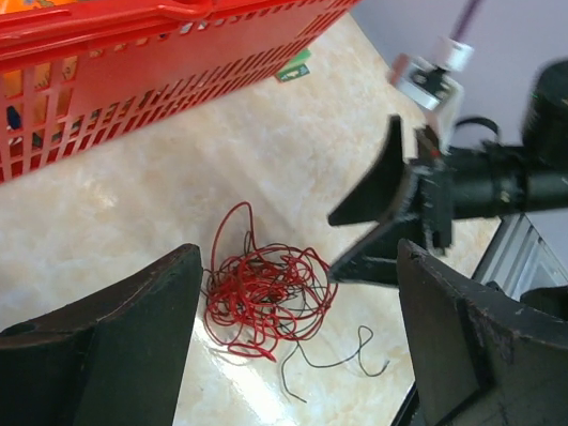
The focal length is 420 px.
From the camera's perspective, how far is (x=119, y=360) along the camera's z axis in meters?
0.085

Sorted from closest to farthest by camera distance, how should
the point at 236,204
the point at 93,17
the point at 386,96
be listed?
the point at 93,17, the point at 236,204, the point at 386,96

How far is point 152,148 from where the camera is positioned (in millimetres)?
448

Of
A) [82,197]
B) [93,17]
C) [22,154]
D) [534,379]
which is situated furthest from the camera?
[82,197]

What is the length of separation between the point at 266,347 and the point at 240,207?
155mm

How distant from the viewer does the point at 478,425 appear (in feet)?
0.265

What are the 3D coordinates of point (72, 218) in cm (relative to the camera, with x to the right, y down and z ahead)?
(-19.3, 0.5, 38.3)

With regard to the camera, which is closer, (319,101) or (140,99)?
(140,99)

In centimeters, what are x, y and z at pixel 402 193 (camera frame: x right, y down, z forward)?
(8.2, -1.4, 28.7)

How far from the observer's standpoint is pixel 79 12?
183 millimetres

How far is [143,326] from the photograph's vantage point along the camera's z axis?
97 mm

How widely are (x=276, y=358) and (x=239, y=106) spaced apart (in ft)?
0.996

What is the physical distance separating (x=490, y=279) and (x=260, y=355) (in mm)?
438

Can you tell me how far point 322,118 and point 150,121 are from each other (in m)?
0.260

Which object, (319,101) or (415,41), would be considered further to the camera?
(415,41)

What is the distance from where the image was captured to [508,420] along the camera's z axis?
70 millimetres

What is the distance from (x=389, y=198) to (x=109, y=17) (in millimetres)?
287

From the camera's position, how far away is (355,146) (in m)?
0.618

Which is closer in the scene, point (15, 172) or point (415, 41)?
point (15, 172)

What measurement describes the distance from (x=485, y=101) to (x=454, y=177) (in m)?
0.503

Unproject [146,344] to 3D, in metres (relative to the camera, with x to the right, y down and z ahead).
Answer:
(-0.032, 0.030, 0.099)

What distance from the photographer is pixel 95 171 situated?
0.408 metres

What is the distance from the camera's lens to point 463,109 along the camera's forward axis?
0.758 meters
